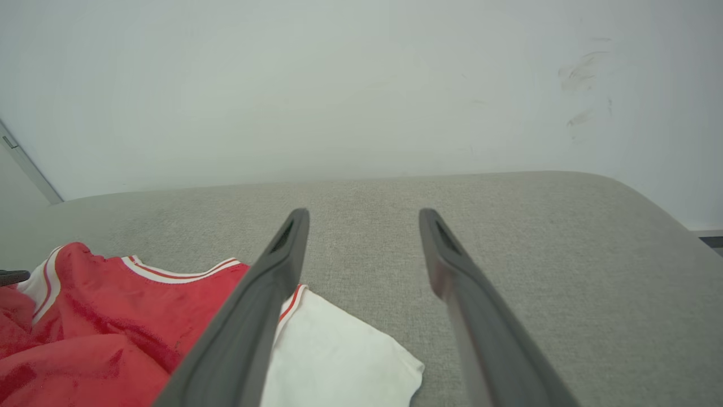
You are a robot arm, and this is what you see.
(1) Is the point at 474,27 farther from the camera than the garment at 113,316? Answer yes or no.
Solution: yes
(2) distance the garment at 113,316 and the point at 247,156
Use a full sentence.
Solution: As the crow flies, the garment at 113,316 to the point at 247,156 is 47.0 cm.
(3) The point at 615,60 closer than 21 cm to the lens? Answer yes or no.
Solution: no
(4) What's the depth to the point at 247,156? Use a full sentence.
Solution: Seen from the camera, the point at 247,156 lies at a depth of 65.6 cm.
